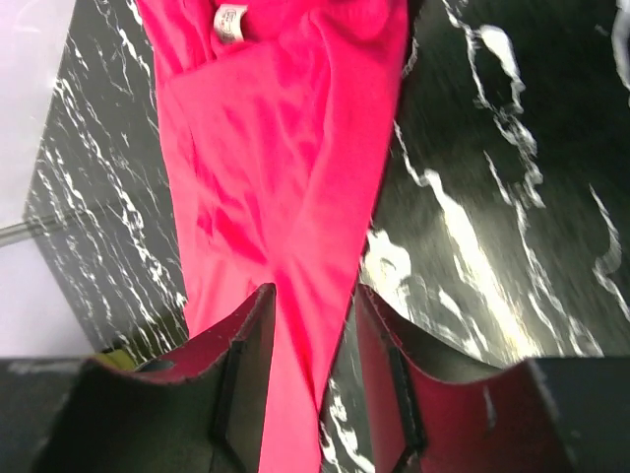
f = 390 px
Q: Distance of the spot at [567, 114] from the lens?
A: 163 mm
Q: Is the spot at [392, 430] nearer to the point the photo was taken from than the spot at [610, 188]? (yes/no)
A: yes
Q: Give me the depth of the spot at [239, 437].
A: 80 mm
Q: Who's farther from the camera here, the spot at [28, 138] or the spot at [548, 225]?
A: the spot at [28, 138]
Q: what is distance of the spot at [384, 268] to the camera
A: 256 mm
